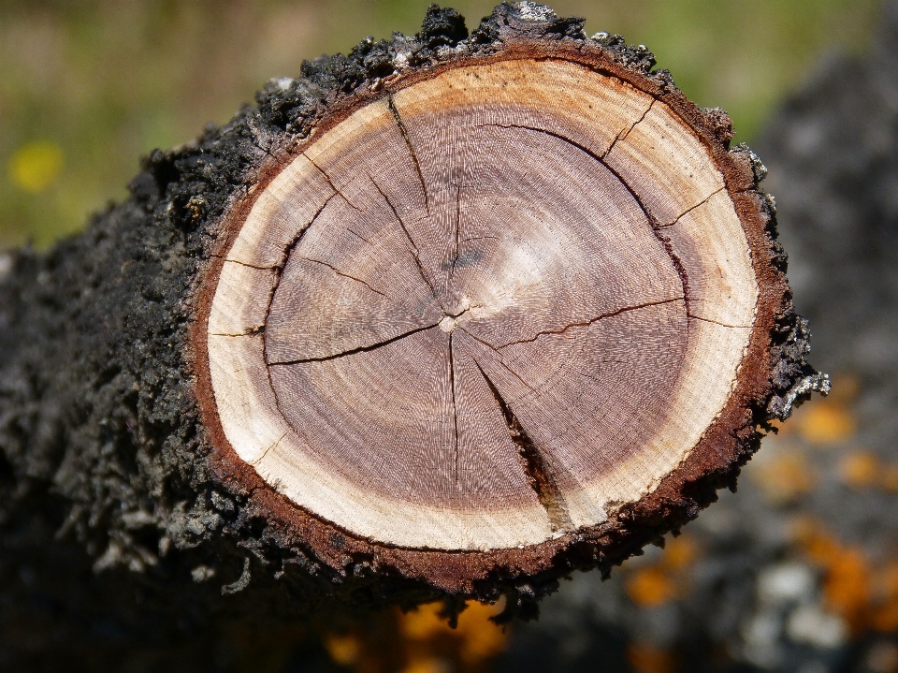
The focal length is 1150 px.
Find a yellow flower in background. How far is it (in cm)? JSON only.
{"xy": [36, 166], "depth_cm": 48.5}
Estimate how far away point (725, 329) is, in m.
0.234
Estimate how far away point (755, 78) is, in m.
0.494
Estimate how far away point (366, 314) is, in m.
0.238
